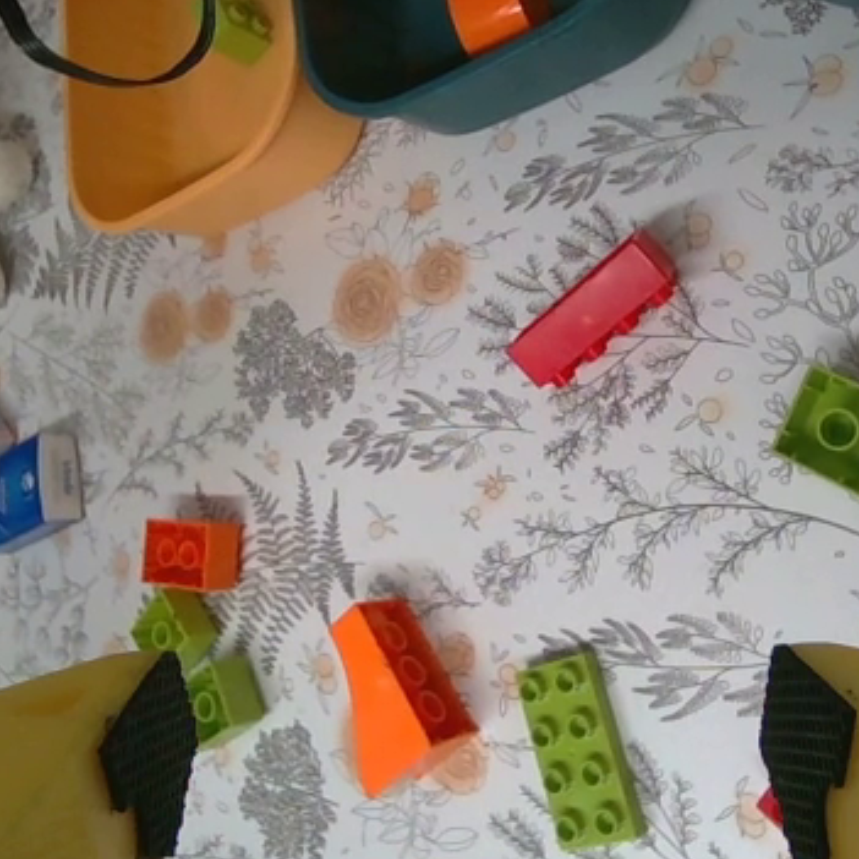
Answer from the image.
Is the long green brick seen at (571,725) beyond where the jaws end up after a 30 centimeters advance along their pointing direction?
no
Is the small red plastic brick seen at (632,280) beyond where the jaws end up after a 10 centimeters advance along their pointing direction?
yes
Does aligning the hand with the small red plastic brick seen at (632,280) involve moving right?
yes
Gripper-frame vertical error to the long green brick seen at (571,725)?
down 20.2 centimeters
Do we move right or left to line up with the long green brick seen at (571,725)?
right
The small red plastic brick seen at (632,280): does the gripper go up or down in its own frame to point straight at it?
down
